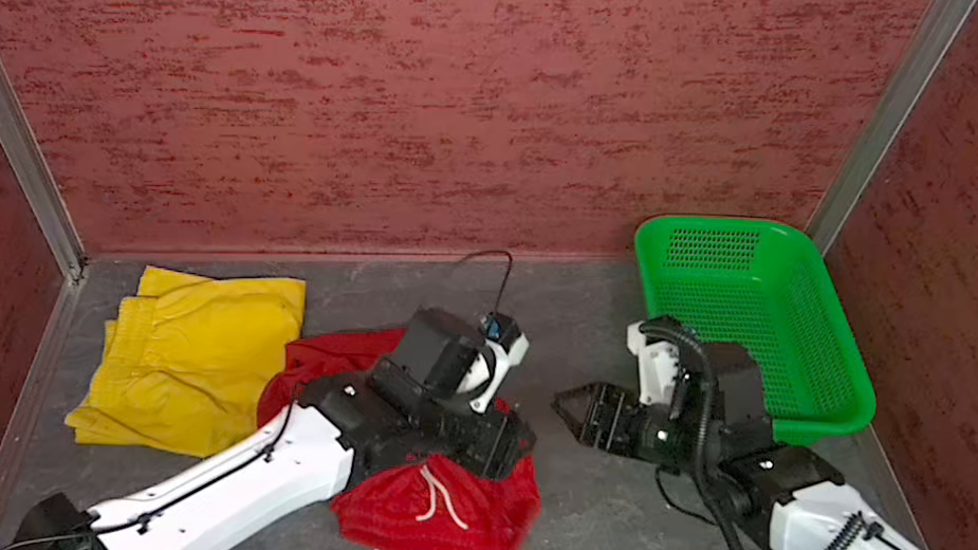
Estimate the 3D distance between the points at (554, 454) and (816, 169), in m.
0.595
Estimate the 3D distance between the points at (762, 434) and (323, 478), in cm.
37.9
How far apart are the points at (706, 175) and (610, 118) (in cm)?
19.4
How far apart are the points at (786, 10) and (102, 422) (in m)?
1.020
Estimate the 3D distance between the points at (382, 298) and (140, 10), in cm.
50.7
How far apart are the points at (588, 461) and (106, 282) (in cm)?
78.0
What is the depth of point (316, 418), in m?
0.570
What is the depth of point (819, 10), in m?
0.954
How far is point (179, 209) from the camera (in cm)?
119.9
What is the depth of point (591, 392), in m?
0.760
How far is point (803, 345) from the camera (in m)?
1.098
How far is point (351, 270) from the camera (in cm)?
122.3
